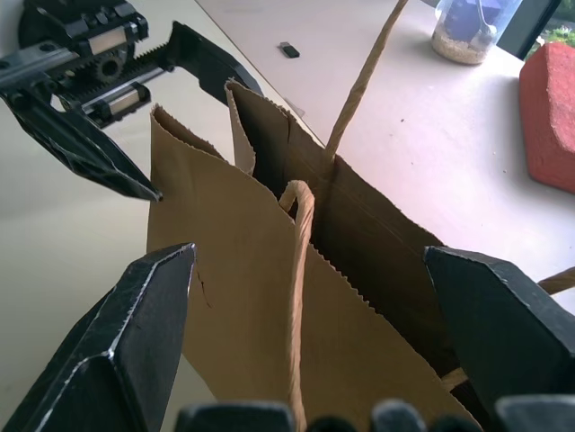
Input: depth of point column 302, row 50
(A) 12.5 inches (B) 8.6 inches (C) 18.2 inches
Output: (C) 18.2 inches
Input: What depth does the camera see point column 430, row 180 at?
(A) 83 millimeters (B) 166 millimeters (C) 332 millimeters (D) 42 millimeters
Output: (C) 332 millimeters
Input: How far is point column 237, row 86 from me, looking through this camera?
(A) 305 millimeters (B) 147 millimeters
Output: (B) 147 millimeters
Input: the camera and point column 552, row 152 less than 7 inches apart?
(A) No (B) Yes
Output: (A) No
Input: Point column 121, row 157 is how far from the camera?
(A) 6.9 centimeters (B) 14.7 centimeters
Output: (B) 14.7 centimeters
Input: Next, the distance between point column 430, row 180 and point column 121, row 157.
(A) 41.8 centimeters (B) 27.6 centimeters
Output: (B) 27.6 centimeters
